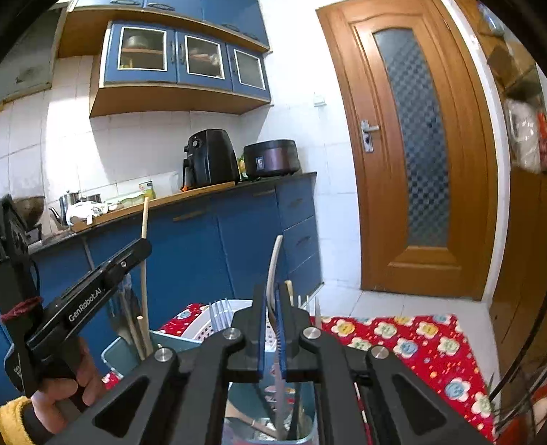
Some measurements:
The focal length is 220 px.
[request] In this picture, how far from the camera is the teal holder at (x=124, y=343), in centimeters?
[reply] 16.4cm
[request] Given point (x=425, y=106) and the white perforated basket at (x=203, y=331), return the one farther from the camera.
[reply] point (x=425, y=106)
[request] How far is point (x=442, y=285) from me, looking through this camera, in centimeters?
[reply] 100.5cm
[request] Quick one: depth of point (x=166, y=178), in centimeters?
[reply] 111.3cm
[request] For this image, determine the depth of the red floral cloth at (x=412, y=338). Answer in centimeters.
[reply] 26.3cm
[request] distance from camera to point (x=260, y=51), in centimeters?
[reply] 125.1cm
